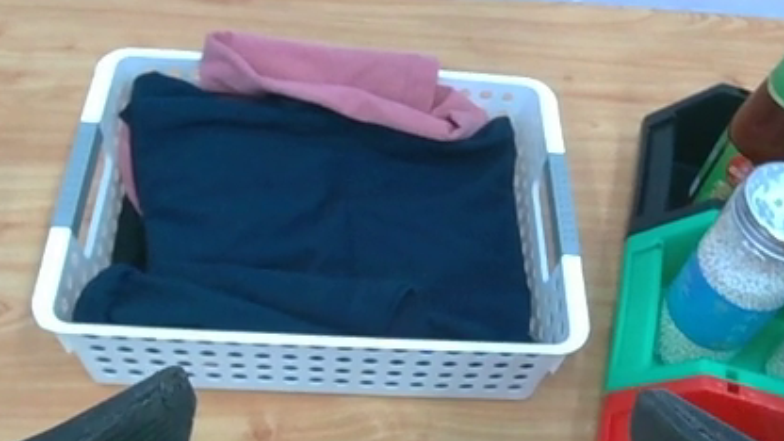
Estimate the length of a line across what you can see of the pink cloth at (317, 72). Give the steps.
True size ≈ 18.3 cm
Edges: (205, 48), (483, 109)
Apparent size = sqrt((483 - 205)^2 + (109 - 48)^2) = 285 px
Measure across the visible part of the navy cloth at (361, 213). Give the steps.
True size ≈ 23.7 cm
Edges: (140, 199), (518, 224)
Apparent size = sqrt((518 - 140)^2 + (224 - 199)^2) = 379 px
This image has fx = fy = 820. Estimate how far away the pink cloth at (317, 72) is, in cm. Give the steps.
Distance from the camera = focal length * true size / apparent size = 820 * 18.3 / 285 = 52.7 cm
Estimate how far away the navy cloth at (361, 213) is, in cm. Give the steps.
Distance from the camera = focal length * true size / apparent size = 820 * 23.7 / 379 = 51.3 cm
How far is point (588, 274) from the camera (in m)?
0.57
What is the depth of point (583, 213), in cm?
60.1
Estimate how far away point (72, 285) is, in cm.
44.5
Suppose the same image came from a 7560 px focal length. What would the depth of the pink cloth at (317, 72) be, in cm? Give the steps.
Distance from the camera = focal length * true size / apparent size = 7560 * 18.3 / 285 = 485.4 cm
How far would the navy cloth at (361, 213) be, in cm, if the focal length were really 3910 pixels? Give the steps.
Distance from the camera = focal length * true size / apparent size = 3910 * 23.7 / 379 = 244.5 cm
